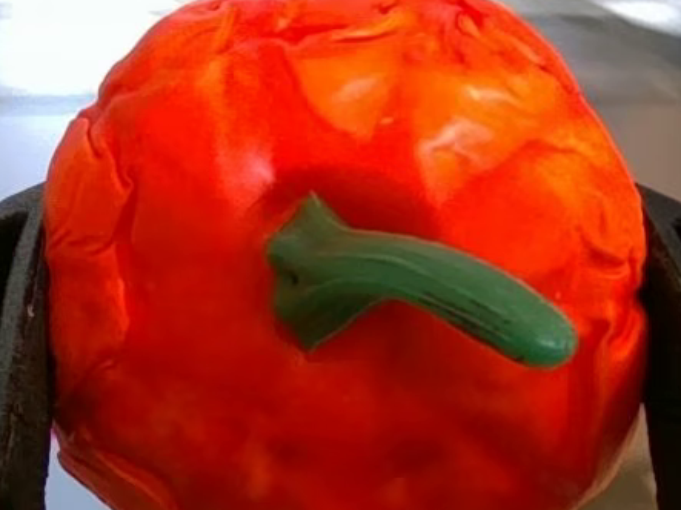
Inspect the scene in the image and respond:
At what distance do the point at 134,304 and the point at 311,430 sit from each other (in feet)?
0.070

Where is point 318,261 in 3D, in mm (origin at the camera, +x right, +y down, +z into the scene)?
(-2, 1, 89)

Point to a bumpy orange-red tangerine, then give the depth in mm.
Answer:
[334,429], 95 mm

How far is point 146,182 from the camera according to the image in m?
0.096

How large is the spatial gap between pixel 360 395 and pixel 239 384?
1.2cm

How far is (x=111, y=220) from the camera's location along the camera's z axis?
9.8cm

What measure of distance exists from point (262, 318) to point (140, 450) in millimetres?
19

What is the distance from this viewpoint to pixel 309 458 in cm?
9.5

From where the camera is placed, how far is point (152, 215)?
0.096 m

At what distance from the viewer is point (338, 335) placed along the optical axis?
9.4 centimetres

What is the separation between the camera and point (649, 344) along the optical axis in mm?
106

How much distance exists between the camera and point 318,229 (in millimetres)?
91

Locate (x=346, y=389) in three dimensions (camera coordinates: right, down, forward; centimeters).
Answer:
(0.0, 1.3, 9.4)

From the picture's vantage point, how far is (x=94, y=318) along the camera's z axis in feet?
0.322
